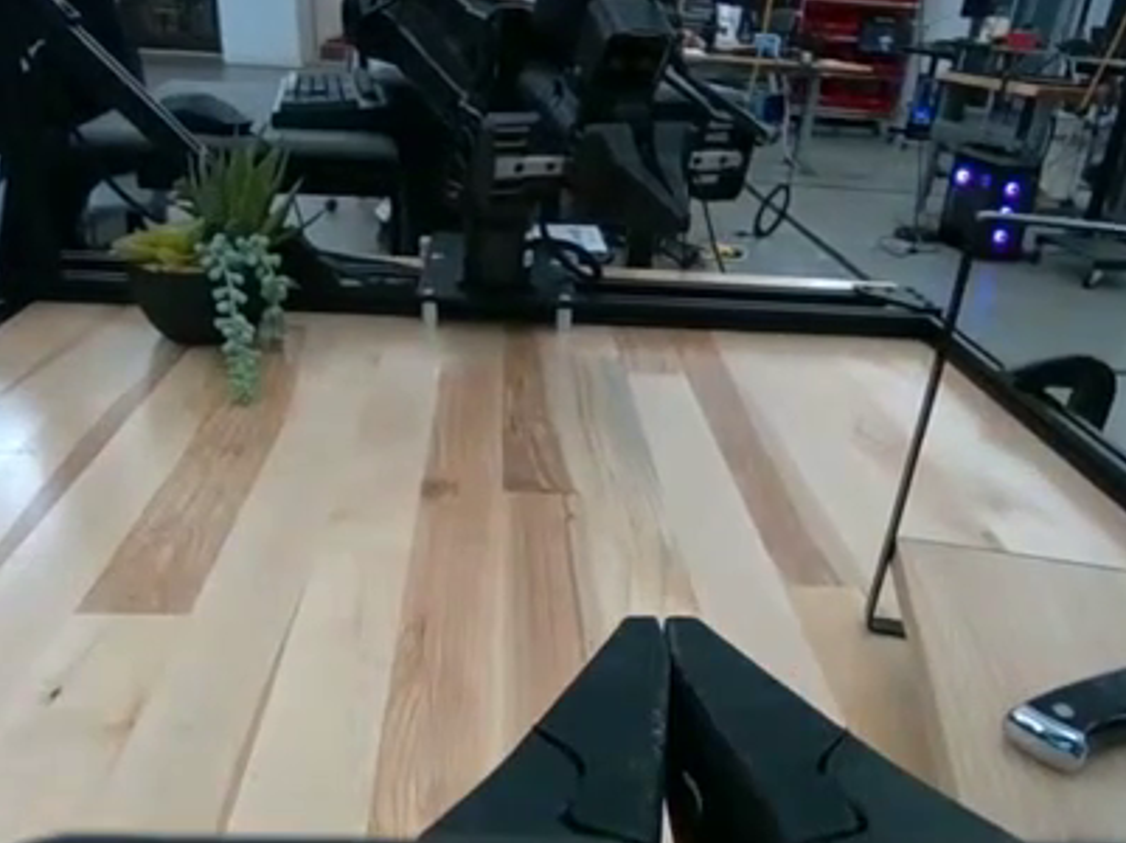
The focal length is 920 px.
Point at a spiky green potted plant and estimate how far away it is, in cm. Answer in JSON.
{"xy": [203, 259], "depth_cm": 60.6}
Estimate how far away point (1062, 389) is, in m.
0.65
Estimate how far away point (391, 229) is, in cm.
114.0
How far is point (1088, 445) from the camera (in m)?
0.57
